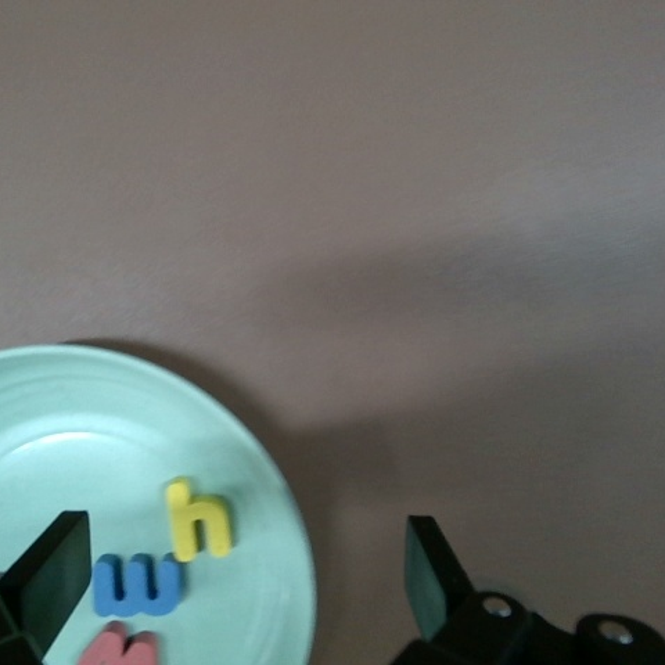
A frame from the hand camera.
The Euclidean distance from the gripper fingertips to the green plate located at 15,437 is 12.5 centimeters.
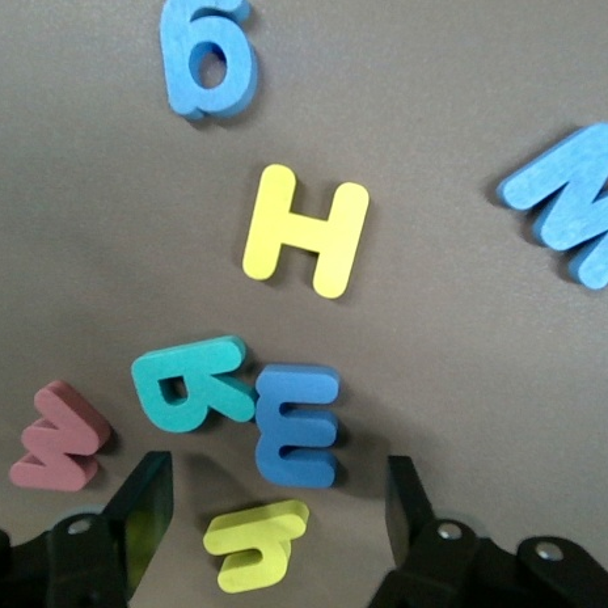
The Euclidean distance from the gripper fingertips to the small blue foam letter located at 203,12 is 14.2 centimeters.
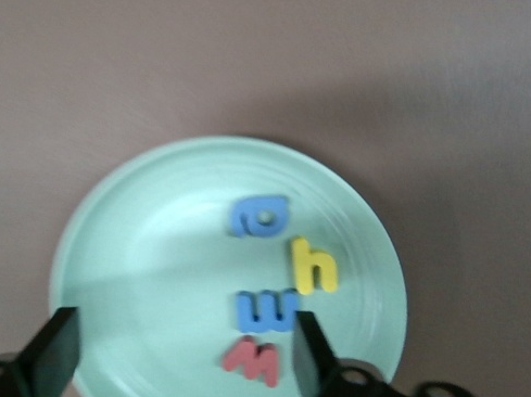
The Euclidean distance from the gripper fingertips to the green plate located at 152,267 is 10.3 centimeters.
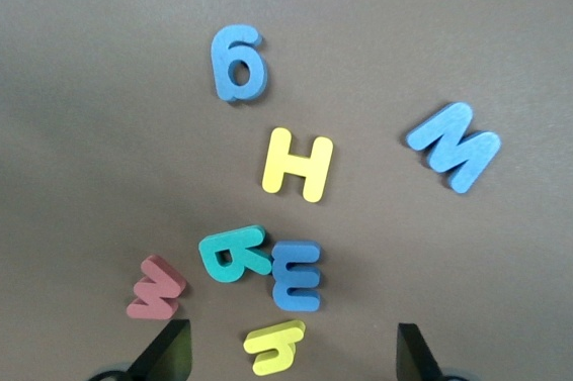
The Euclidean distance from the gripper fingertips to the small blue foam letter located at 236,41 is 13.7 centimeters.
